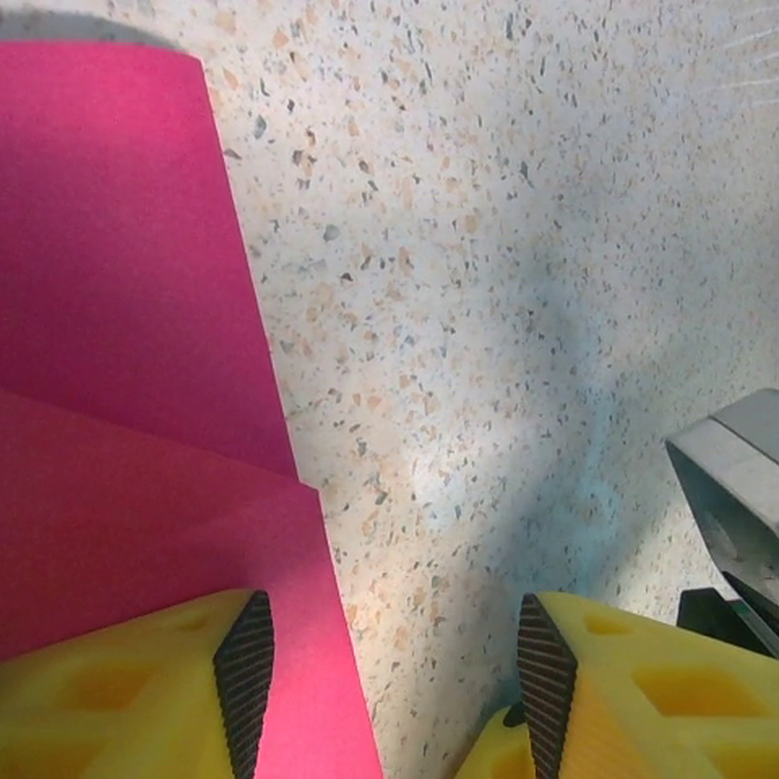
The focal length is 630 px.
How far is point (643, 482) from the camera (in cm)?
22.7
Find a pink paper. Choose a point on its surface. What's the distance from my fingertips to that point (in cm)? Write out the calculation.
Where the fingertips would meet: pixel (394, 620), depth ≈ 9.3 cm
Pink paper: pixel (55, 252), depth ≈ 7.2 cm
Ahead = object depth - fingertip depth = 7.2 - 9.3 = -2.1 cm
Right of the fingertips ≈ -3.9 cm
Down from the fingertips ≈ -5.0 cm
Total distance = √(ahead² + right² + down²) = √((-2.1)² + (-3.9)² + (-5.0)²) = 6.7 cm
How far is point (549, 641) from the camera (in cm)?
7.7
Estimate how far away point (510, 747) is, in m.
0.14
